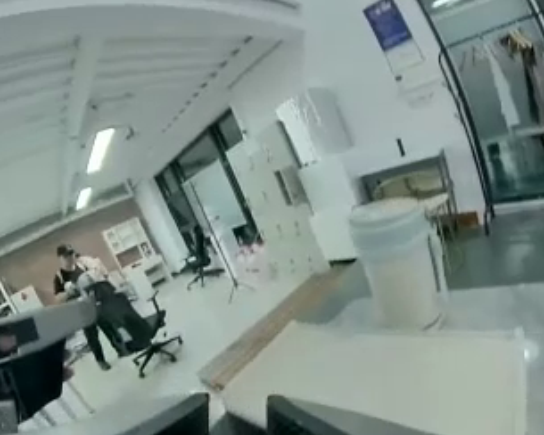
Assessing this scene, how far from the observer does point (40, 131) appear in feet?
7.268

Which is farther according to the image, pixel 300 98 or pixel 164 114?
pixel 164 114

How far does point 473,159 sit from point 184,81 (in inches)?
123.11

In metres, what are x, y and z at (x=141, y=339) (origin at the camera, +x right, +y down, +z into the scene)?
(-1.214, 1.119, 2.149)

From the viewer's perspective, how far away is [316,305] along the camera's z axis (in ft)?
6.997

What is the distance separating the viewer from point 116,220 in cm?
503.5

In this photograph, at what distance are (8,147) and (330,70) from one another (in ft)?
10.890

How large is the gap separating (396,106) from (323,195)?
3.352 feet

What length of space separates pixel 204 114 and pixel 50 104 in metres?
2.064

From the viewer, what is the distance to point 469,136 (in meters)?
1.998

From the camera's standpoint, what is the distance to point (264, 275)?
359.7 cm

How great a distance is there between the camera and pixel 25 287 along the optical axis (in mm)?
3747

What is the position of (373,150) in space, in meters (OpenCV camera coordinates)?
(0.962, -0.647, 2.536)

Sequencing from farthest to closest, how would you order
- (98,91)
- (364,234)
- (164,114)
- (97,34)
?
(164,114), (98,91), (97,34), (364,234)

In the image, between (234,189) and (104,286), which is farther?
(234,189)

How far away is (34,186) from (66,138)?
1.301m

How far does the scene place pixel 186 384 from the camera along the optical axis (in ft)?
6.007

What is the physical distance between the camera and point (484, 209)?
6.748ft

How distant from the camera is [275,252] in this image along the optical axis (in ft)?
10.981

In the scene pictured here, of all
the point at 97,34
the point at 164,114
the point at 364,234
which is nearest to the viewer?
the point at 364,234

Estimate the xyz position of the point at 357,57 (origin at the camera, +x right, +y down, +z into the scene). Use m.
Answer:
(0.782, -1.452, 2.311)

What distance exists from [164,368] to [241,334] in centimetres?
85.6

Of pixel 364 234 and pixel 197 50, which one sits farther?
pixel 197 50
